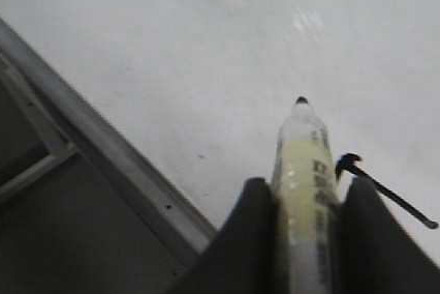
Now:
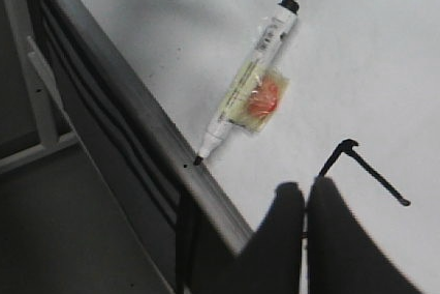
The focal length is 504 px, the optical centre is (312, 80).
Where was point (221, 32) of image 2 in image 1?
[175, 42]
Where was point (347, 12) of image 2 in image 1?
out of view
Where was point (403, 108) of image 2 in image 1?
[406, 106]
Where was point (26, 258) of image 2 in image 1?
[64, 267]
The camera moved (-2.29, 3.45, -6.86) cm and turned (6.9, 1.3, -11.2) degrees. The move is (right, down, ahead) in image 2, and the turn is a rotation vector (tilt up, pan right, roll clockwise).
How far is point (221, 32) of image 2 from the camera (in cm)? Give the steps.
In image 1: (175, 42)
Lens distortion: small
Without the rotation = (175, 42) rotated by (-6.9, -1.3, 11.2) degrees = (168, 75)
Disparity in x = 168 - 221 = -53 px
Pixels from centre = 168 - 312 = -144 px
Depth = (focal length · move right - pixels from centre · move ahead) / disparity = (504 · (-2.29) - (-144) · (-6.86)) / (-53) = (-1154.16 - 987.84) / (-53) = -2142 / (-53) = 40.4 cm
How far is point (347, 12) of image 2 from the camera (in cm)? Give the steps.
In image 1: out of view, so can't triangulate
Estimated depth ≈ 35.4 cm
